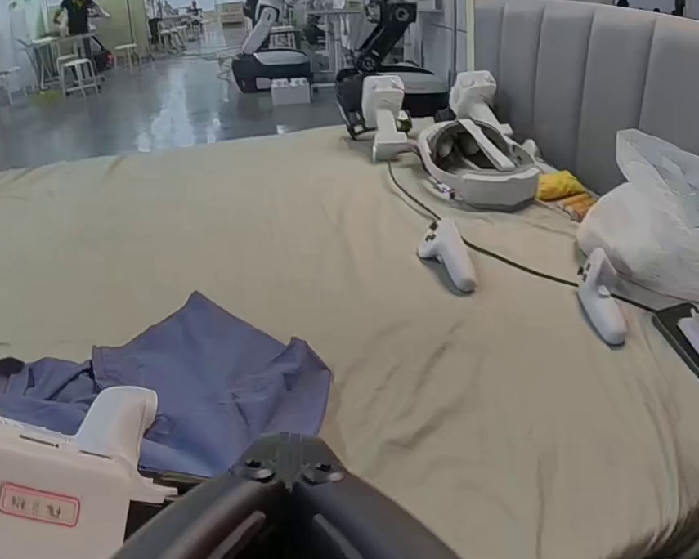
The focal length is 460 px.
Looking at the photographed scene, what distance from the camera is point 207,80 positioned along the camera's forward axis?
4628 millimetres

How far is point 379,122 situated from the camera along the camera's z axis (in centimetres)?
99.4

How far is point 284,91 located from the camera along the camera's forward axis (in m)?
3.451

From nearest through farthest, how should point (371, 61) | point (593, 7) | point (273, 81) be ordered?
1. point (593, 7)
2. point (371, 61)
3. point (273, 81)

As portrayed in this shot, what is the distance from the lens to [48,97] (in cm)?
476.1

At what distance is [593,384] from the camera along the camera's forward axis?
0.445 m

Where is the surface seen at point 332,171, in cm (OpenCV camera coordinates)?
(-3.4, -22.2, 93.7)

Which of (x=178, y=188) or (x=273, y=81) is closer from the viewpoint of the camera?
(x=178, y=188)

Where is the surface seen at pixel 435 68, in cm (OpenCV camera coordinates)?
(81.0, -187.3, 385.3)

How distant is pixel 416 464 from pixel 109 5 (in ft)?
23.816

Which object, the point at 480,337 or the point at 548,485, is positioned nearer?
the point at 548,485

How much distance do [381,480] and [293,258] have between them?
1.199ft

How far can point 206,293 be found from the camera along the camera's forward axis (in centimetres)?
58.1

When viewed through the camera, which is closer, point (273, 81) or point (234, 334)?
point (234, 334)

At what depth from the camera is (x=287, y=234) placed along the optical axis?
2.342 ft

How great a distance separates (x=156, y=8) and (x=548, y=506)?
7375mm

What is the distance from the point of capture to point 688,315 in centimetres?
50.3

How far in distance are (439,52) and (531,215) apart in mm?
3502

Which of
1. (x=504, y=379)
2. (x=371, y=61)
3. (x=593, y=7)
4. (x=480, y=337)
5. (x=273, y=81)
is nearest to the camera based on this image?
(x=504, y=379)

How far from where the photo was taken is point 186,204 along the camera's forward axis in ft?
2.655

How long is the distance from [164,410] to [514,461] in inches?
12.84

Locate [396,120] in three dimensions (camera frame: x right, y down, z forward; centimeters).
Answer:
(11.5, -36.4, 102.9)

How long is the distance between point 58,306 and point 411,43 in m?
4.406
